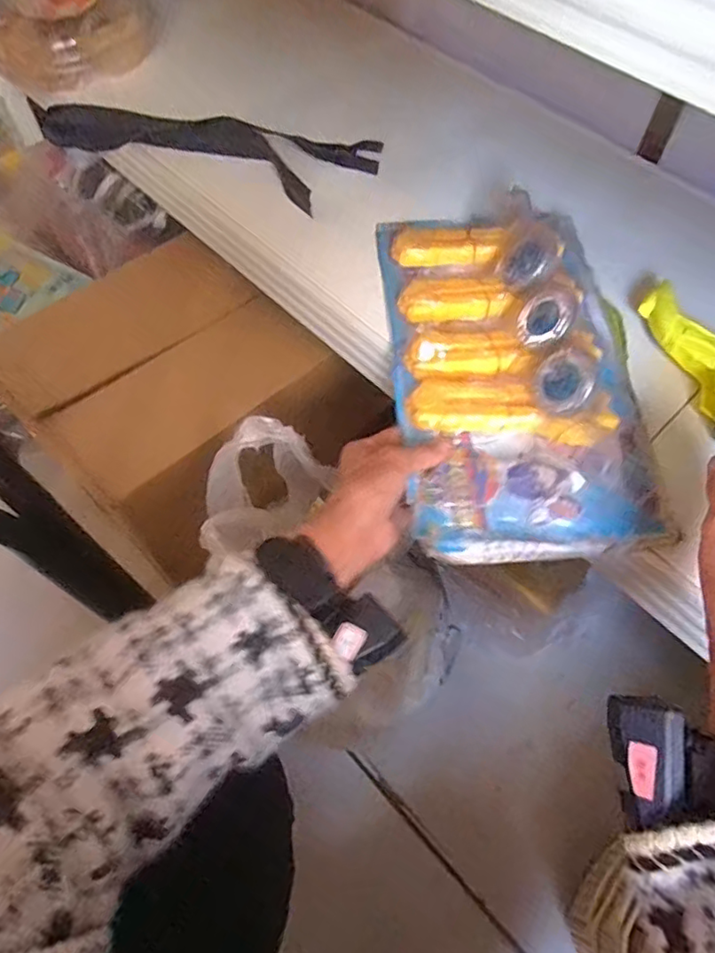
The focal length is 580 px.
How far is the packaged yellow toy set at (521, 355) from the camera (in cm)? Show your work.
Edge pixels: (514, 189), (576, 558)
True size ≈ 28.7 cm
Size in the image = sqrt((576 - 514)^2 + (558 - 189)^2) = 374 px
Depth = focal length * true size / size in the image = 580 * 28.7 / 374 = 44.5 cm
